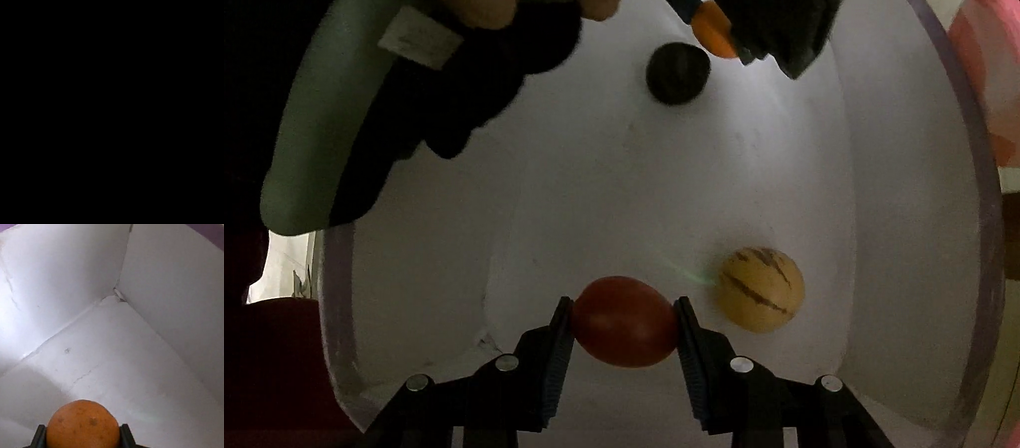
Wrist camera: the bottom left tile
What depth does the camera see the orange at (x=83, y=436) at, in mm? About 89 mm
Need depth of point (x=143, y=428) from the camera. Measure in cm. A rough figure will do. About 15 cm
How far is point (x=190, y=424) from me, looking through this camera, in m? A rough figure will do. About 0.16 m
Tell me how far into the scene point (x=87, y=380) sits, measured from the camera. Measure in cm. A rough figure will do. About 16 cm
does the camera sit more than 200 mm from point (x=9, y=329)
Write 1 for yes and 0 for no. 0
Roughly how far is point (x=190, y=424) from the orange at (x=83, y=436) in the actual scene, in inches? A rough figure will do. About 4 in
